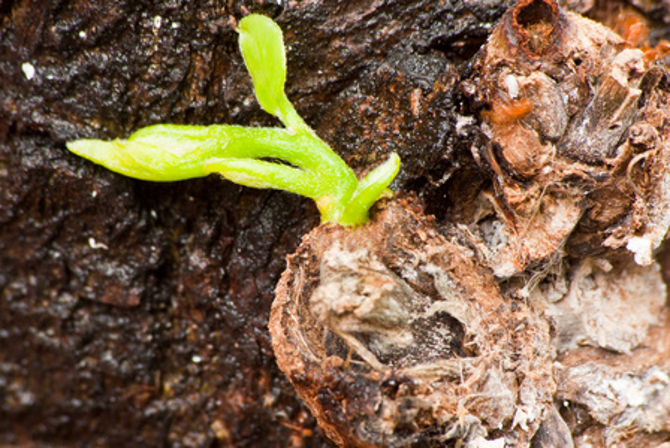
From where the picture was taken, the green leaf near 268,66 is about 6 cm away.
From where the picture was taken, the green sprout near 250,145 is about 6 cm away.
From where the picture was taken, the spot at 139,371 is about 7 cm away.
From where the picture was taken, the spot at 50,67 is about 6 cm away.
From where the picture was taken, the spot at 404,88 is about 6 cm away.
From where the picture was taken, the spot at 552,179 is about 5 cm away.
